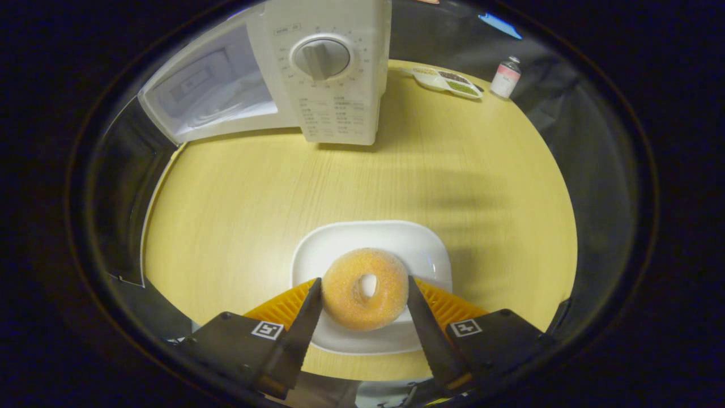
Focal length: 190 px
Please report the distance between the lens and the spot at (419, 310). about 99 millimeters
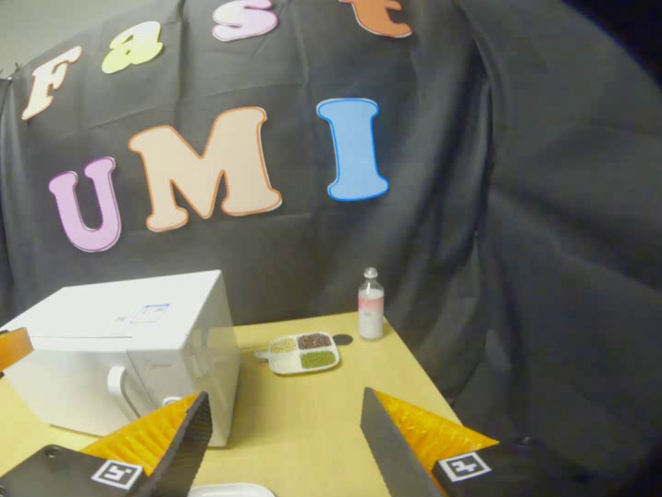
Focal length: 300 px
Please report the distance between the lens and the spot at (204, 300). about 413 millimeters
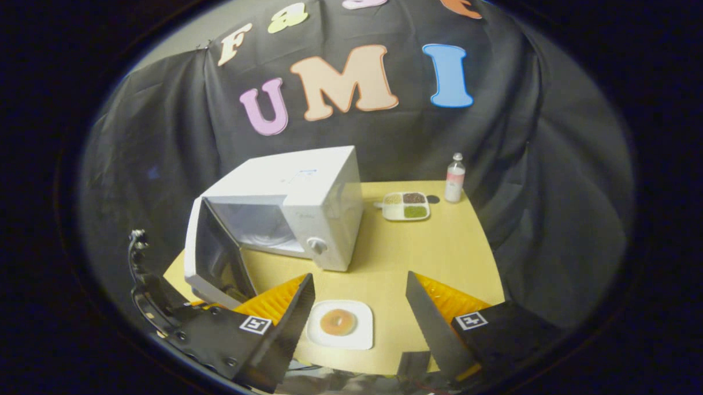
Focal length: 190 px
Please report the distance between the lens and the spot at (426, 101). about 526 millimeters
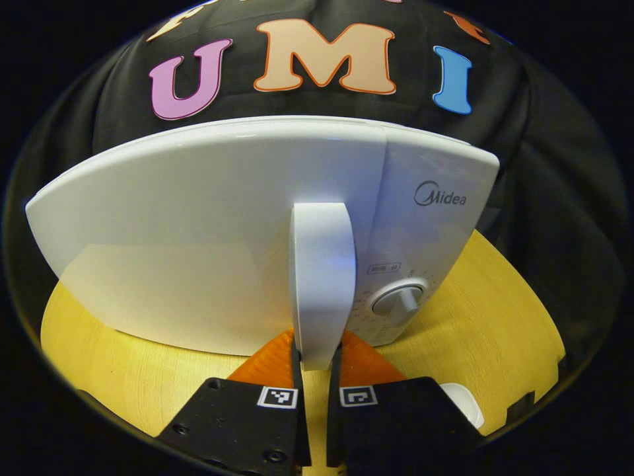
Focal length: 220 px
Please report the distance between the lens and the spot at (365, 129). about 68 millimeters
